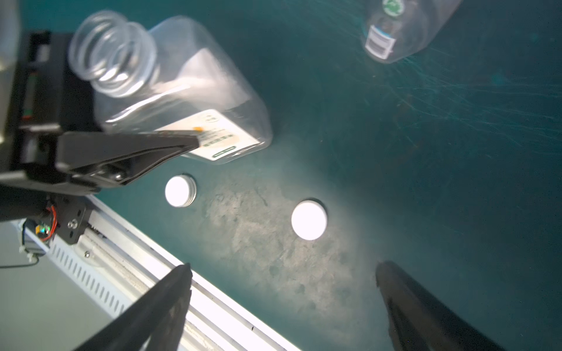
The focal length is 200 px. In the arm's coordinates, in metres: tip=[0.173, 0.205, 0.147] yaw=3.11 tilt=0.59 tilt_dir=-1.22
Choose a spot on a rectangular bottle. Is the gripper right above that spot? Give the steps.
Rectangular bottle: pixel (189, 91)
Spot straight below the gripper: (310, 223)
Gap right in the picture ≈ -0.061 m
Gap up in the picture ≈ 0.094 m
Picture right, in the arm's axes = (cos(yaw), sin(yaw)) = (cos(3.11), sin(3.11)) = (-1.000, 0.032)
Picture up, in the arm's axes = (-sin(yaw), cos(yaw)) = (-0.032, -1.000)
Move = gap right * picture right + gap up * picture up = -0.061 * (-1.000, 0.032) + 0.094 * (-0.032, -1.000) = (0.058, -0.096) m
New position = tip + move = (0.173, 0.205) + (0.058, -0.096) = (0.231, 0.109) m
Distance to move = sqrt(0.058^2 + (-0.096)^2) = 0.112 m
Lined up (within 0.02 m)? 0.112 >= 0.02, so no
